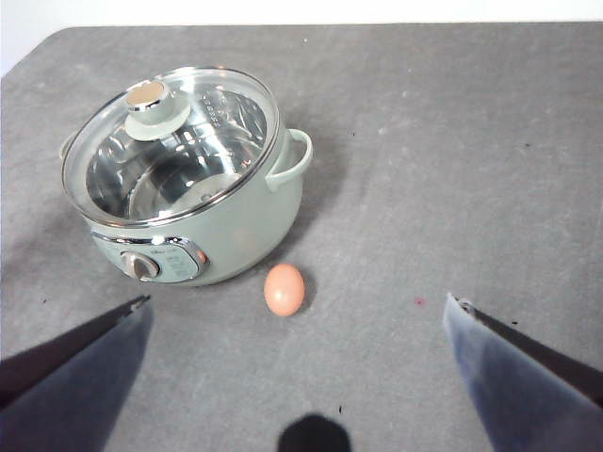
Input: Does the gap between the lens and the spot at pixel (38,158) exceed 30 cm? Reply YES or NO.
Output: YES
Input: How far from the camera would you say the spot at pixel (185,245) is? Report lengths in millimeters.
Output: About 409 mm.
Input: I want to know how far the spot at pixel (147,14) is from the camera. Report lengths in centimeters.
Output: 90.0 cm or so.
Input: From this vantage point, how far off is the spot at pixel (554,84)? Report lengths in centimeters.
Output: Close to 58.9 cm.
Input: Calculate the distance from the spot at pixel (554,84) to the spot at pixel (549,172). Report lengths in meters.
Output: It's about 0.166 m.
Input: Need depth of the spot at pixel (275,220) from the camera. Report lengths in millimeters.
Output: 461 mm, roughly.
